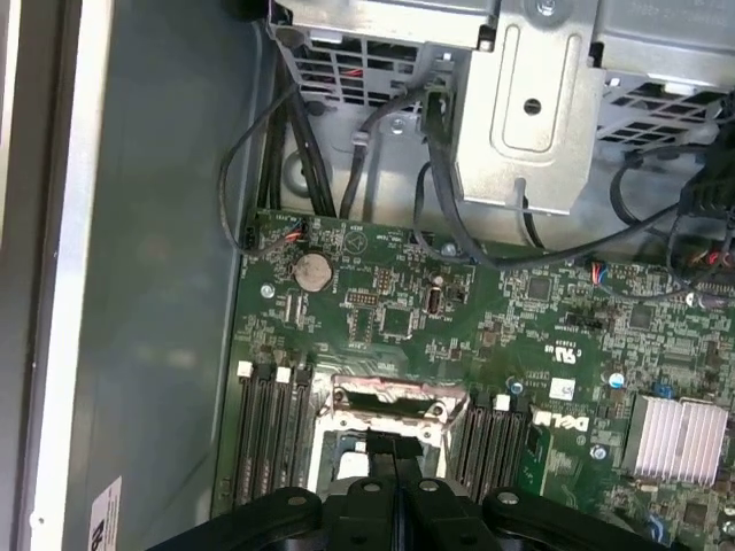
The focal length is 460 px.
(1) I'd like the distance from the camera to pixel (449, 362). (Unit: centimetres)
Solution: 25.4
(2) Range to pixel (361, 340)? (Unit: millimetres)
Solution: 253
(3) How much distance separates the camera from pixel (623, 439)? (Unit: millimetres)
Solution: 256
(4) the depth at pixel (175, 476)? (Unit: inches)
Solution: 8.0
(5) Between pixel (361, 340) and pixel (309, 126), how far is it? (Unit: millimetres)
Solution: 122
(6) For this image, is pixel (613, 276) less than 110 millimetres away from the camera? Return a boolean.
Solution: False
